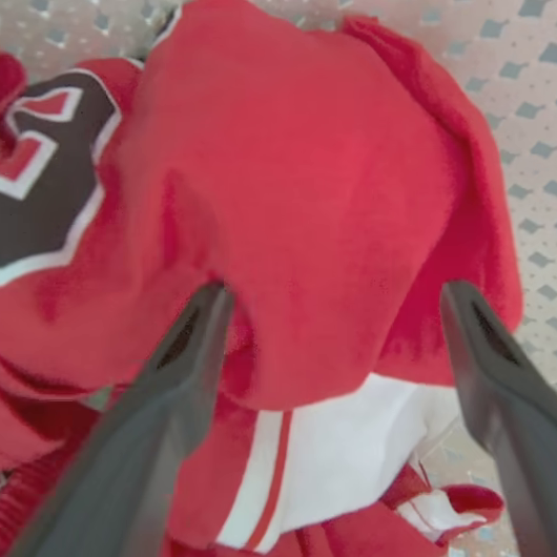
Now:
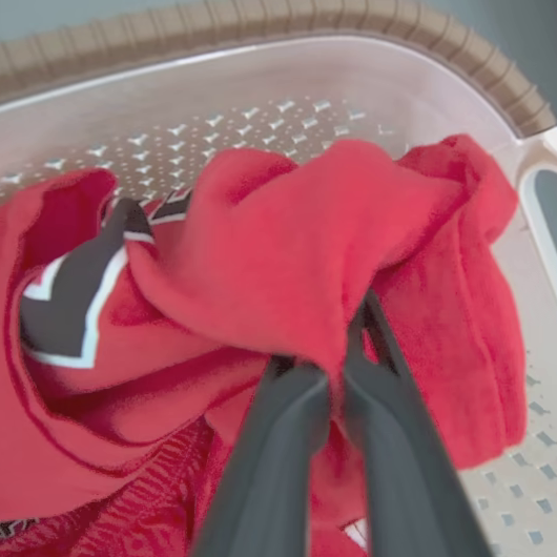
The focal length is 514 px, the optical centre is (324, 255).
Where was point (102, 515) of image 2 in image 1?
hidden
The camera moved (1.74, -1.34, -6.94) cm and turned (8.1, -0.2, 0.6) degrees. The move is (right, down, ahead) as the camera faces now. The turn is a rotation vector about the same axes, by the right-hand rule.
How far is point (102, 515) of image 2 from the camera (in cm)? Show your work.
In image 1: hidden, so can't triangulate
Estimated depth: about 17.2 cm
